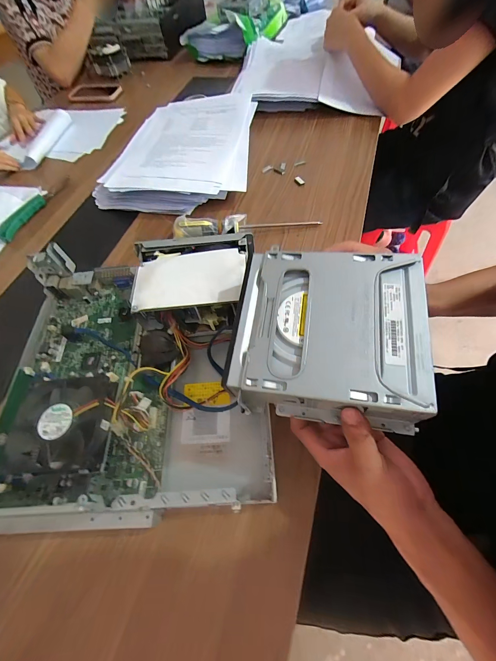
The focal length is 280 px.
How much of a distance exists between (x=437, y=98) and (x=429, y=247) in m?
0.62

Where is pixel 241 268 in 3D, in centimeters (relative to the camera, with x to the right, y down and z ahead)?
(-0.8, -7.9, 35.2)

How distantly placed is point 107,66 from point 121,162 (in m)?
0.49

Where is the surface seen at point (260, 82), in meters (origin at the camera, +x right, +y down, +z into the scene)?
(0.038, -0.744, 0.839)

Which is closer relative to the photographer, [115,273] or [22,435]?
[22,435]

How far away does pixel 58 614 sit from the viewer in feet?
0.87

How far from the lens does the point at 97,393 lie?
0.980 ft

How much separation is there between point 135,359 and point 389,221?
89.5 cm

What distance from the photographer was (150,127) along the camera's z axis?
0.61 metres

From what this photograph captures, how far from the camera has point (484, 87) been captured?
60.0 centimetres

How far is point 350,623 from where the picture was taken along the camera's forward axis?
376mm

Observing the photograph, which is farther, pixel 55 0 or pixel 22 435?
pixel 55 0

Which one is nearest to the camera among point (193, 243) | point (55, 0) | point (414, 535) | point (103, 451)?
point (414, 535)

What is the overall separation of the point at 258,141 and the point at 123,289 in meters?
0.48

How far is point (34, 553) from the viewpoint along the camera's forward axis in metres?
0.29

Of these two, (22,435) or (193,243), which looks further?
(193,243)

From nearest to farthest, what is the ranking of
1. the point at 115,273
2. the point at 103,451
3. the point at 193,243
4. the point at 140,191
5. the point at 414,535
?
1. the point at 414,535
2. the point at 103,451
3. the point at 193,243
4. the point at 115,273
5. the point at 140,191

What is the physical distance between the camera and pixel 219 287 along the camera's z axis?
0.34m

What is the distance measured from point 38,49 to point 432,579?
4.245ft

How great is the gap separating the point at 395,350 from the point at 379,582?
1.216 ft

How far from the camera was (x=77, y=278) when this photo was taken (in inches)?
16.66

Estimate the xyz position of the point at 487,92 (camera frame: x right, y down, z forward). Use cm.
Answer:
(52.4, -52.1, 61.0)

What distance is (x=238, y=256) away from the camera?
36.0 centimetres
